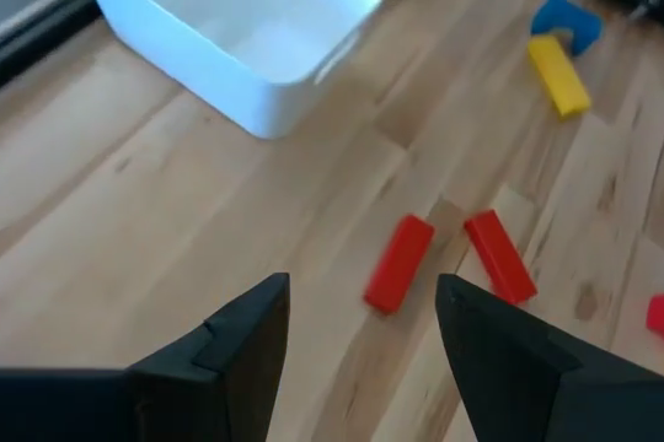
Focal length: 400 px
1. To set a cup down as far from the blue block at pixel (574,20) as possible, which side of the image should it go on, left or right?
left
2. Taking the top-left corner as the origin, which would have the minimum y pixel coordinate, the blue block at pixel (574,20) or the red block at pixel (389,283)?
the blue block
3. If a hook dragged the blue block at pixel (574,20) horizontally until it lined up with the picture's centre, would it move right or left?
left
